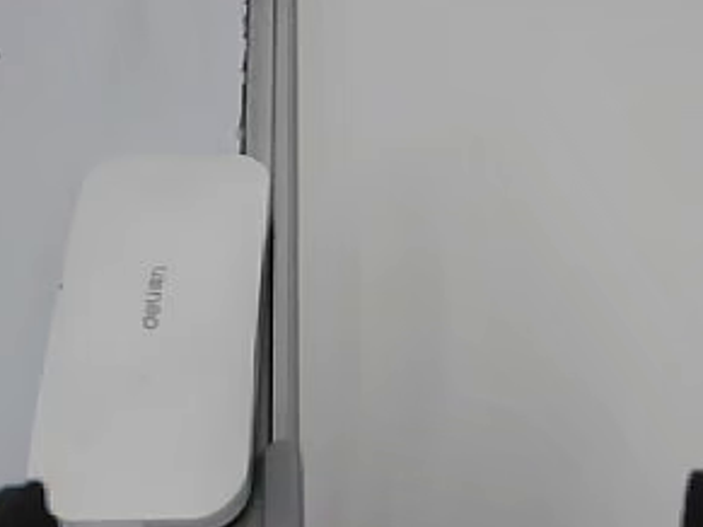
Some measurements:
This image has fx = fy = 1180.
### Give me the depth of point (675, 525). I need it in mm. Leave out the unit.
345

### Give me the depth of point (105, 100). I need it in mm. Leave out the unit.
445

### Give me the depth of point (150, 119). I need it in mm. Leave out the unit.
439

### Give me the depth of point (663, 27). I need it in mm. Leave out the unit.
473

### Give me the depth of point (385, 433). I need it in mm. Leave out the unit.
365

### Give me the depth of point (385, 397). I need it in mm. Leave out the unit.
372

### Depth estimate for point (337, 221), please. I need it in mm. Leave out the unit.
415

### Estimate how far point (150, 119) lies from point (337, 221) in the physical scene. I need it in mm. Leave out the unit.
82

